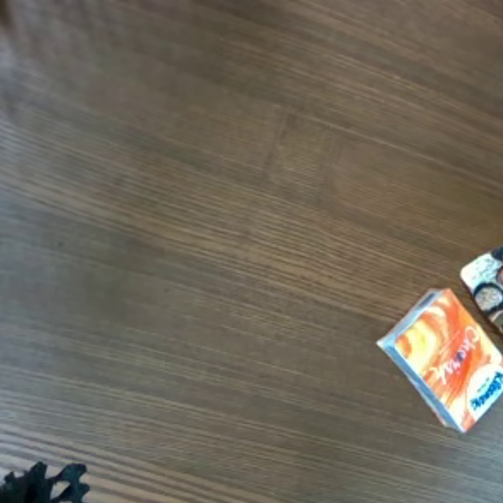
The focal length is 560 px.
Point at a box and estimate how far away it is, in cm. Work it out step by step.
Location: (454, 356)
Endpoints: (410, 311), (488, 407)
Size in pixels = sqrt((488 - 410)**2 + (407 - 311)**2) = 124 px
Actual size ~ 7.4 cm
Depth = focal length * actual size / size in pixels = 560 * 7.4 / 124 = 33.4 cm
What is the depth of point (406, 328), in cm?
32.7
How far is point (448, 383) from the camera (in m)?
0.326
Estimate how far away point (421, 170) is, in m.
0.358
